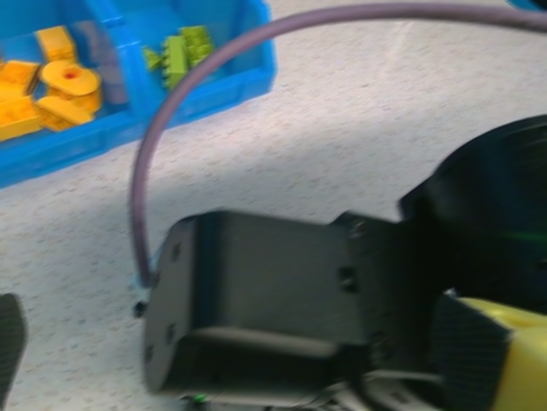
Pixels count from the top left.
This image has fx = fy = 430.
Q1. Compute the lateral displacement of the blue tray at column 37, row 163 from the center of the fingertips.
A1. Left 16.9 centimetres.

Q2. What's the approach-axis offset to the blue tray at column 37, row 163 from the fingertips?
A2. About 26.2 centimetres.

